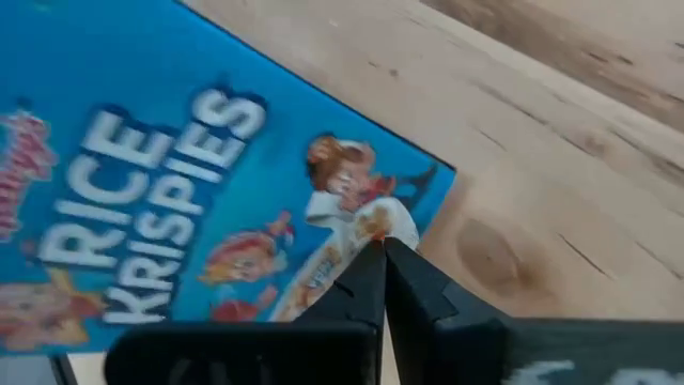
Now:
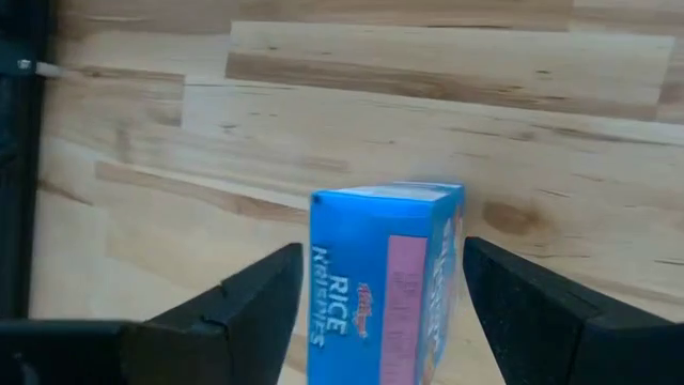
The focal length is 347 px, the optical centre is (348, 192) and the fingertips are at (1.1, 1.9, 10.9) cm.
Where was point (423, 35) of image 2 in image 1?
out of view
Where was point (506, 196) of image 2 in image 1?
[506, 223]
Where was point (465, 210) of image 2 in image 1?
[436, 210]
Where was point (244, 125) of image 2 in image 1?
out of view
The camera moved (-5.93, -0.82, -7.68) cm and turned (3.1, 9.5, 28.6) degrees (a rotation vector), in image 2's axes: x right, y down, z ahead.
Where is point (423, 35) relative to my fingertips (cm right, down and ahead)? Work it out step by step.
Same point in image 1: out of view, so can't triangulate
Depth by eye ≈ 22.1 cm
Right of the camera = (x − centre x) × depth / focal length = (423 − 348) × 22.1 / 347 = 4.8 cm
Down from the camera = (y − centre y) × depth / focal length = (35 − 192) × 22.1 / 347 = -10.0 cm
Offset = (right, down, depth) − fingertips = (4.8, -10.0, 22.1) − (1.1, 1.9, 10.9) = (3.7, -11.9, 11.2) cm
Between the fingers? no
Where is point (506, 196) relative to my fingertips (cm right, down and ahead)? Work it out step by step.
Same point in image 1: (506, 223)
Lens distortion: small
With the camera's turn undone = (506, 223) rotated by (-3.1, -9.5, -28.6) degrees = (443, 177)
Parallax in x = 443 − 506 = -63 px
Pixels from centre = 443 − 348 = 95 px
Depth = (focal length × move right − pixels from centre × move ahead) / parallax = (347 × (-5.93) − 95 × (-7.68)) / (-63) = (-2057.71 − (-729.6)) / (-63) = -1328.11 / (-63) = 21.1 cm
Right of the camera = (x − centre x) × depth / focal length = (506 − 348) × 21.1 / 347 = 9.6 cm
Down from the camera = (y − centre y) × depth / focal length = (196 − 192) × 21.1 / 347 = 0.2 cm
Offset = (right, down, depth) − fingertips = (9.6, 0.2, 21.1) − (1.1, 1.9, 10.9) = (8.5, -1.7, 10.2) cm
Between the fingers? no
